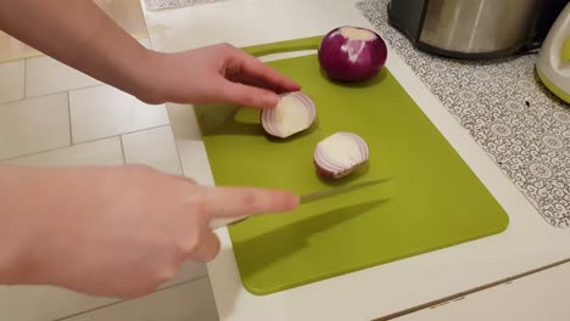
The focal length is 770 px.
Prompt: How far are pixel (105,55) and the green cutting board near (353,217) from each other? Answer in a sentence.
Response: That's roughly 0.299 meters.

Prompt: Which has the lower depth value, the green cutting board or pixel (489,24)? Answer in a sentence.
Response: The green cutting board is the nearer one.

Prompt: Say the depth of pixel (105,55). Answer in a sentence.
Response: I'd say 0.779 meters.

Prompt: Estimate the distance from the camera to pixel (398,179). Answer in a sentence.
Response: Its depth is about 0.779 meters.

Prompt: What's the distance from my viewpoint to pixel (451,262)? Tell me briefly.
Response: 0.718 meters.

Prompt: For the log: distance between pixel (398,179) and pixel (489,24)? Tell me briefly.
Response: ~0.239 meters

